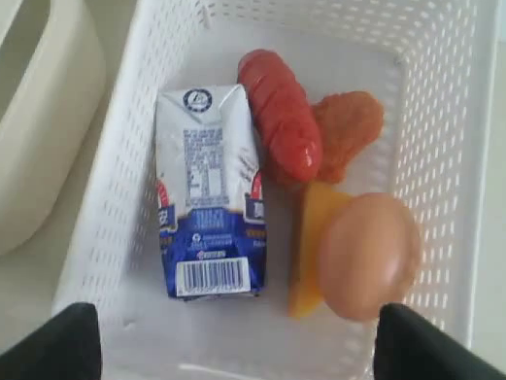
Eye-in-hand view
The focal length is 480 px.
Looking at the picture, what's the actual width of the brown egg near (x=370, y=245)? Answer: 4.0 cm
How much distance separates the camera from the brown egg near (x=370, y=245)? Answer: 19.3 cm
